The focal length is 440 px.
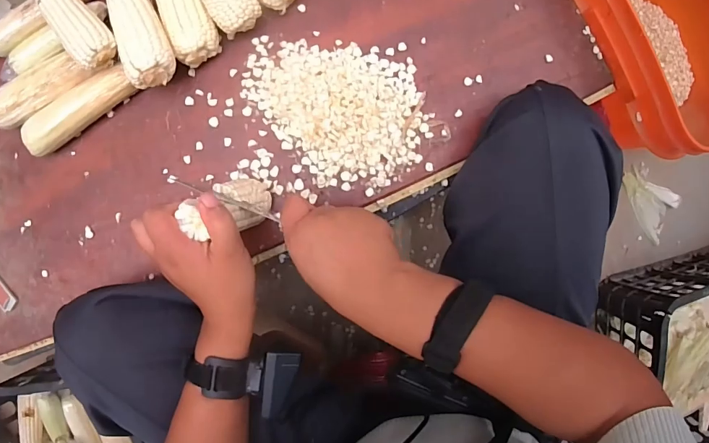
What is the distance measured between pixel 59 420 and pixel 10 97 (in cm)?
56.9

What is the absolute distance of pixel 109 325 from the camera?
0.343m

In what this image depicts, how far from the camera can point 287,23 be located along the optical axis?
44.3 cm

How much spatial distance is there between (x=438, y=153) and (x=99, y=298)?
37.0 centimetres

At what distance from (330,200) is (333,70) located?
135 mm

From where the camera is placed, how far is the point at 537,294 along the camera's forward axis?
363 mm

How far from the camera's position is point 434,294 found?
1.039 feet

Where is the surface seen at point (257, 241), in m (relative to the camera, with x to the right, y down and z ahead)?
(-0.102, 0.021, 0.459)

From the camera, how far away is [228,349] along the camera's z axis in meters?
0.345

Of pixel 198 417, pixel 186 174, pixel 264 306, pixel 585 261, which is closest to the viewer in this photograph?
pixel 198 417

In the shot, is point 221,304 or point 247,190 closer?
point 221,304

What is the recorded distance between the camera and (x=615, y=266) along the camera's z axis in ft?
2.489

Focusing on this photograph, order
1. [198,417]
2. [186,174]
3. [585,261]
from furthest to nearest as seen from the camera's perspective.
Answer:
[186,174] → [585,261] → [198,417]

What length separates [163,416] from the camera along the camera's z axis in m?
0.356

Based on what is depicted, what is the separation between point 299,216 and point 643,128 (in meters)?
0.440

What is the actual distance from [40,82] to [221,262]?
12.47 inches

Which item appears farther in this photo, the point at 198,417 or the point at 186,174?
the point at 186,174

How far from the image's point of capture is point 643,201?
2.415 feet

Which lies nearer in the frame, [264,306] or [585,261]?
[585,261]

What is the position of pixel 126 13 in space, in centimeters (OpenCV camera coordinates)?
(-22.4, -21.3, 36.9)

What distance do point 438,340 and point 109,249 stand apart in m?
0.378

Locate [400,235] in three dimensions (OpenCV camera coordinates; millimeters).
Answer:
(77, 23, 740)

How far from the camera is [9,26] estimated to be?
0.383 meters
